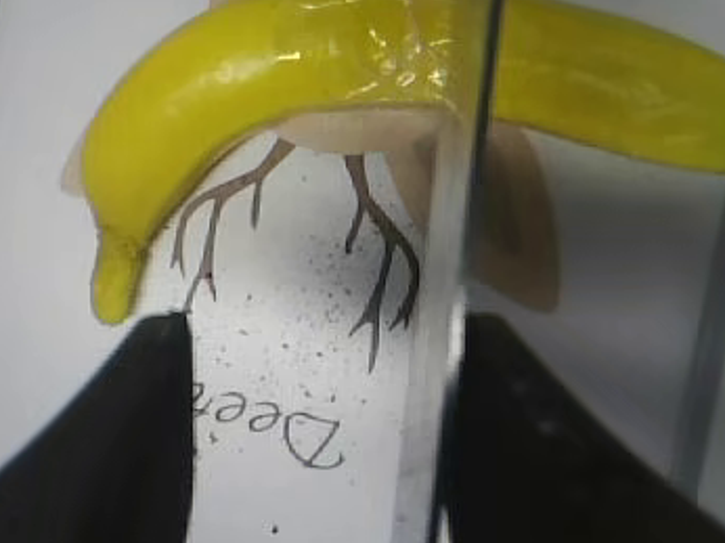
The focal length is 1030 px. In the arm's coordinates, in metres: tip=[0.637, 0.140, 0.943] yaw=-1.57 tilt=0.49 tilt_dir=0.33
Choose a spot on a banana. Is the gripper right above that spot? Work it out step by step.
Banana: pixel (585, 76)
Where the gripper would land: (409, 299)
Error right in the picture: about 0.043 m
Error up in the picture: about 0.055 m
Picture right, in the arm's axes = (cos(yaw), sin(yaw)) = (cos(-1.57), sin(-1.57)) = (0.001, -1.000)
Picture up, in the arm's axes = (-sin(yaw), cos(yaw)) = (1.000, 0.001)
Move = error right * picture right + error up * picture up = 0.043 * (0.001, -1.000) + 0.055 * (1.000, 0.001) = (0.055, -0.043) m
Target = tip + move = (0.637, 0.140) + (0.055, -0.043) = (0.692, 0.097) m
Distance to move = sqrt(0.055^2 + (-0.043)^2) = 0.070 m
Lined up (within 0.02 m)? 0.070 >= 0.02, so no
